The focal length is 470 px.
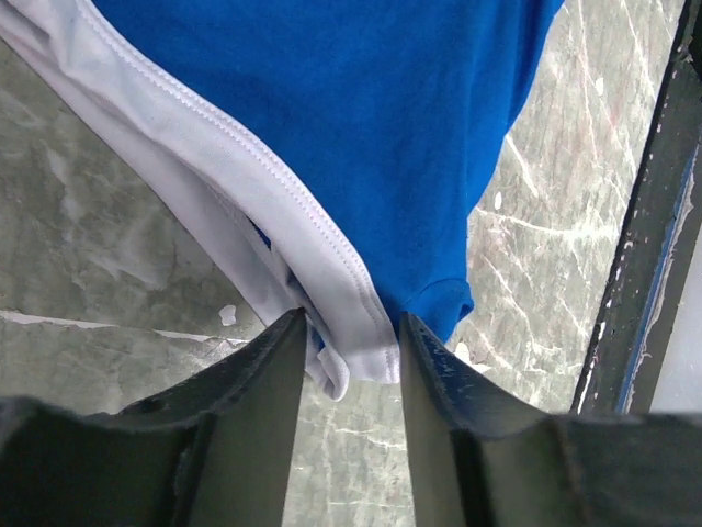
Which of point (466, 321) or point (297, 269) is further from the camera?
point (466, 321)

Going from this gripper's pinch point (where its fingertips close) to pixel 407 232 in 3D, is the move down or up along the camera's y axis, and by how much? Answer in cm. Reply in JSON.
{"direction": "up", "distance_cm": 2.9}

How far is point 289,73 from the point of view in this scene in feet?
0.494

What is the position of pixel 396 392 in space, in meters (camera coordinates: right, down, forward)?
(0.021, 0.059, 0.215)

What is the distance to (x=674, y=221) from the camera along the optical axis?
0.350 m

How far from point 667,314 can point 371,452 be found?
11.69 inches

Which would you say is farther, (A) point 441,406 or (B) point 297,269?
(B) point 297,269

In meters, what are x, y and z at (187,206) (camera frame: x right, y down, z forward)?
(-0.049, -0.017, 0.144)

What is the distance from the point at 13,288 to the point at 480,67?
0.568 ft

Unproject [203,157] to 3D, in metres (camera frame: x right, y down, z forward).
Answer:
(-0.037, -0.027, 0.121)

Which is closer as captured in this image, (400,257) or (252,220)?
(252,220)

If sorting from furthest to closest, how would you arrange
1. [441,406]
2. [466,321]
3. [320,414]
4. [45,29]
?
1. [466,321]
2. [320,414]
3. [45,29]
4. [441,406]

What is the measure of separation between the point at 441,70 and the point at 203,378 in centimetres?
13.6

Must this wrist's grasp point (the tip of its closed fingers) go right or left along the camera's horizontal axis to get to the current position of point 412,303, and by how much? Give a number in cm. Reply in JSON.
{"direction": "right", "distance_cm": 2.1}

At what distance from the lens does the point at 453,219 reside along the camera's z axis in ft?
0.560

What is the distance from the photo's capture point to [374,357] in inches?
5.80

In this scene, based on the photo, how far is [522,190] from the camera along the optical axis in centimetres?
24.2

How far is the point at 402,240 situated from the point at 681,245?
0.316 m

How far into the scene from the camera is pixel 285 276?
14.4 centimetres

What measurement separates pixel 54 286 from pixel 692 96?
0.411m

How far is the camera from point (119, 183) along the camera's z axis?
0.137 meters

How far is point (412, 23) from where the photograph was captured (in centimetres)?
16.8

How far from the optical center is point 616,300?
1.062 feet

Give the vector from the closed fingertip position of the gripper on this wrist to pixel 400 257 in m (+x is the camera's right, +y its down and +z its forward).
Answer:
(0.017, -0.020, 0.012)

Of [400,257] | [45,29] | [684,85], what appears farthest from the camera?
[684,85]

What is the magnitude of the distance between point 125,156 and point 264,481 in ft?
0.313

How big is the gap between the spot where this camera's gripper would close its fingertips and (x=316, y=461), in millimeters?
80
